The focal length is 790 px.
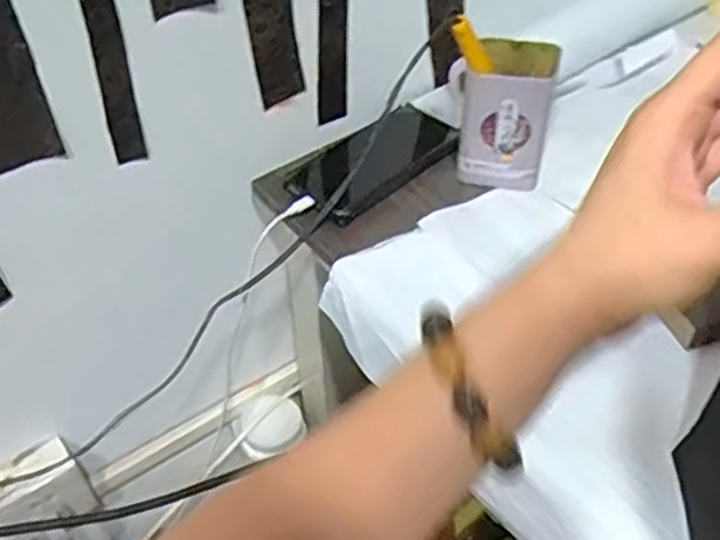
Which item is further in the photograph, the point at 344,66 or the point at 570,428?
the point at 344,66

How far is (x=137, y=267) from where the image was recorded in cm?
71.9

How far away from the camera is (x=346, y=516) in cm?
33.5

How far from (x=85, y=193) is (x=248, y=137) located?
0.155 metres

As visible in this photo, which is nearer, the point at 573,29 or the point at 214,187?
the point at 214,187

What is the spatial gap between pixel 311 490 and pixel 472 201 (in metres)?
0.410

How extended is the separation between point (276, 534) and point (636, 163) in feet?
0.687

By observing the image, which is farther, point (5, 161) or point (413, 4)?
point (413, 4)

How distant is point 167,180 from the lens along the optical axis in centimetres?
68.7

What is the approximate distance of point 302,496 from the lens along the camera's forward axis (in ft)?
1.117

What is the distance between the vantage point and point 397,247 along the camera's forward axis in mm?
678

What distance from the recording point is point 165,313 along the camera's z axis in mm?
780

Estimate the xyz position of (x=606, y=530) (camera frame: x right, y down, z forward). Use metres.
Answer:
(0.152, 0.161, 0.499)

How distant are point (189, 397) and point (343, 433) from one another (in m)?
0.576

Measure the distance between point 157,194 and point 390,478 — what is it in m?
0.428

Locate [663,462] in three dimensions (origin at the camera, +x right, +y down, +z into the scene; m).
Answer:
(0.199, 0.126, 0.530)

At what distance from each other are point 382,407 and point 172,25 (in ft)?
1.294

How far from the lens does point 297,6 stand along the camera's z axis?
664 millimetres

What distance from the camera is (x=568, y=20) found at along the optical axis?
0.833 m

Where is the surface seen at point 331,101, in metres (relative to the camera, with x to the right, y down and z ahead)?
(-0.028, -0.161, 0.753)

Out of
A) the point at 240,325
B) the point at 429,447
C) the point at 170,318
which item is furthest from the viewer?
the point at 240,325

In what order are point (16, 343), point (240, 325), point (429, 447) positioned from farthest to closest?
point (240, 325), point (16, 343), point (429, 447)

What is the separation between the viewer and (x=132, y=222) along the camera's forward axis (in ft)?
2.247
